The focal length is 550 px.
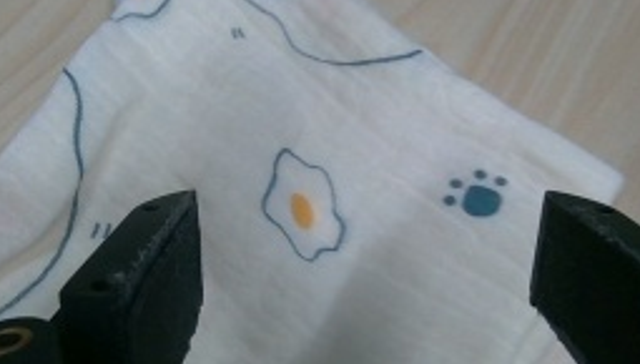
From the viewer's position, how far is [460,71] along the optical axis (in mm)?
186

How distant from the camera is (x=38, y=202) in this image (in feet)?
0.464

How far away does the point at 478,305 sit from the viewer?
0.142 meters

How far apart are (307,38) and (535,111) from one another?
0.079 metres

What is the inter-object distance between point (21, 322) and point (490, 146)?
127mm

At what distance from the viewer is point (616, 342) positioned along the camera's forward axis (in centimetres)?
7.8

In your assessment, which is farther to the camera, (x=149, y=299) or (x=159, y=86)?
(x=159, y=86)

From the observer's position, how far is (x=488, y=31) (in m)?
0.194

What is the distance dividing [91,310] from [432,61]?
0.127 meters

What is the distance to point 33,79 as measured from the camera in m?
0.175

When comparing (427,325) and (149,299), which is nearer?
(149,299)

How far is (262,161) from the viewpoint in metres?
0.157

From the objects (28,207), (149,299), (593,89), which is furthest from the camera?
(593,89)

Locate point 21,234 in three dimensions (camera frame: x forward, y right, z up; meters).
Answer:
(0.137, -0.075, -0.013)

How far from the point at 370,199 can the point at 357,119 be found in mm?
25

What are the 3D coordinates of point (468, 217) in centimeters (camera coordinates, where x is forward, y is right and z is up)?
(15.1, 4.1, -1.0)

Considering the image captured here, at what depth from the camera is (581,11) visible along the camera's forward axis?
199 millimetres

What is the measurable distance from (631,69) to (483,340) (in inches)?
4.53

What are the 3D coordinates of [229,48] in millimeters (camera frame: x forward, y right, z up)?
(167, -28, 40)

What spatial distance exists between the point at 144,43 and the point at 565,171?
0.129m

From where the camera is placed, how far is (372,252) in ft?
0.490

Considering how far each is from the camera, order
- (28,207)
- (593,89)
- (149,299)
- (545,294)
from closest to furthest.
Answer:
1. (149,299)
2. (545,294)
3. (28,207)
4. (593,89)

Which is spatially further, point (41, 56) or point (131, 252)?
point (41, 56)
